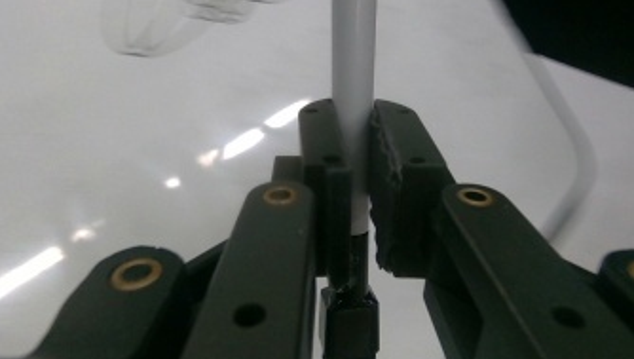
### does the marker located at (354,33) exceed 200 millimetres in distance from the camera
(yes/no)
no

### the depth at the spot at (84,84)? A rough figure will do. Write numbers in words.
one hundred seventy-nine millimetres

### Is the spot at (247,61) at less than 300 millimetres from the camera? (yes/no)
yes

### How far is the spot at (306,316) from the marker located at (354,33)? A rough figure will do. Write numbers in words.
seventy-one millimetres

